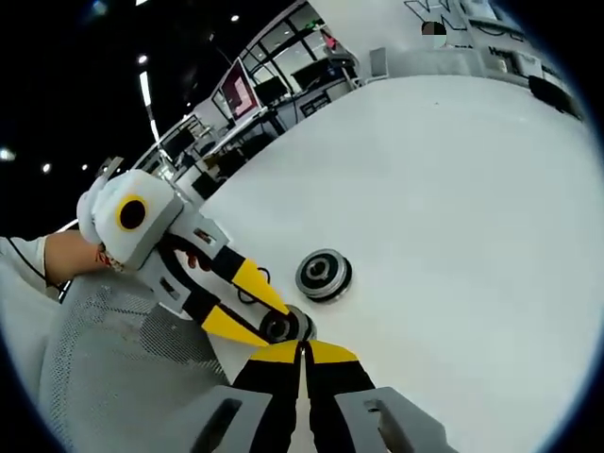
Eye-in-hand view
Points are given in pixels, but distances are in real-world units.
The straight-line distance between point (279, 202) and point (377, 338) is 9.1 inches.
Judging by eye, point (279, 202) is 11.5 inches from the camera.
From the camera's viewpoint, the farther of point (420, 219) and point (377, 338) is point (420, 219).
